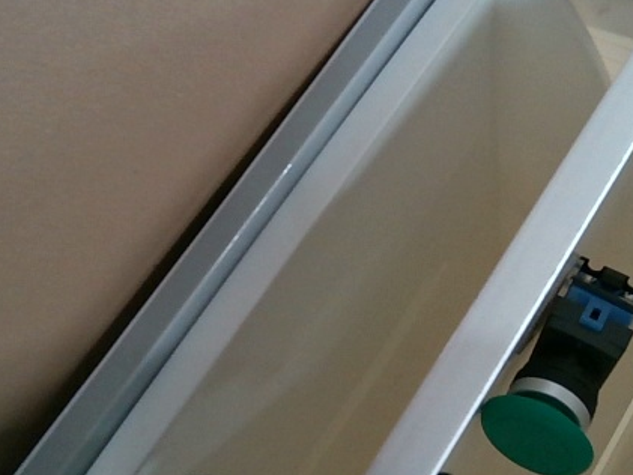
deeper object, point <295, 184> vs point <29, 221> ... Point <295, 184>.
point <81, 145> z-depth ... 0.125 m.
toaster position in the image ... Not in view.
